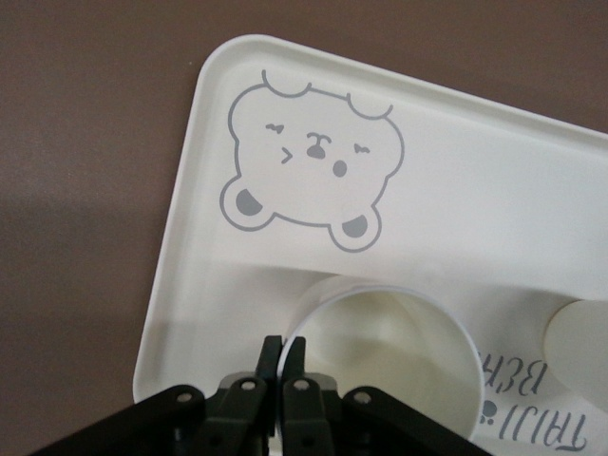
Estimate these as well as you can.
> distance from the point at (580, 343) to the surface at (20, 72) in cm?
Roughly 33.9 centimeters
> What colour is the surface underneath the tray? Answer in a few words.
Dark brown
> depth check: the surface at (346, 293) beyond the surface at (389, 316)?
Nope
> i need the depth for the surface at (20, 72)
In cm, please.
Roughly 19.1 centimeters
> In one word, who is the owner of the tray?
Unknown
> Is the point at (580, 343) less than 8.7 centimeters away from where the picture was taken?
Nope
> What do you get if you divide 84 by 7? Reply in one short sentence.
84 divided by 7 is 12.
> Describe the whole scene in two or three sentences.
A white tray printed with an upside-down cartoon bear face and some lettering lies on a brown surface. A black gripper reaches in from the bottom with its fingers at the rim of a round white cup. Another pale, rounded object is partly visible at the right edge.
